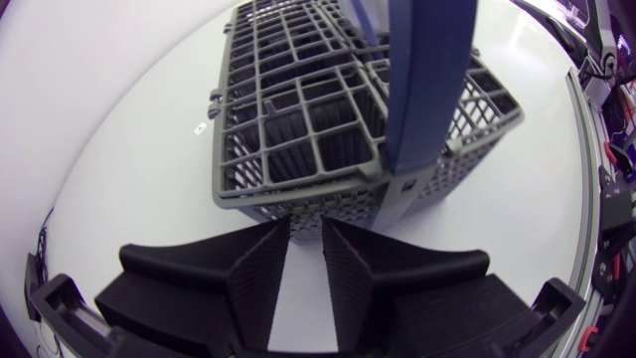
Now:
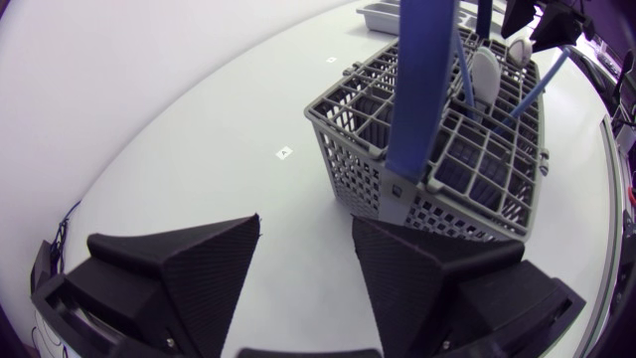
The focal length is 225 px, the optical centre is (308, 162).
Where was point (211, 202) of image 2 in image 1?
[143, 183]
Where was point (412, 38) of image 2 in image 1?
moved
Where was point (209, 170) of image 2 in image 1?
[143, 155]
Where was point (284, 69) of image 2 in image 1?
[212, 50]
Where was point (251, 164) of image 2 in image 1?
[174, 144]
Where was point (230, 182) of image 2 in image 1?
[157, 163]
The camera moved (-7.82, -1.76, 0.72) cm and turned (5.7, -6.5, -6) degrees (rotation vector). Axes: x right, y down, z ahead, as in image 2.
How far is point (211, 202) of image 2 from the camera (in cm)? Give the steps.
Match in image 1: (143, 183)
Lens distortion: too large to triangulate
Depth: about 26.5 cm
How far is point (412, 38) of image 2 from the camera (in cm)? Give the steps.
Match in image 1: it moved, so can't triangulate
Depth: about 5.8 cm
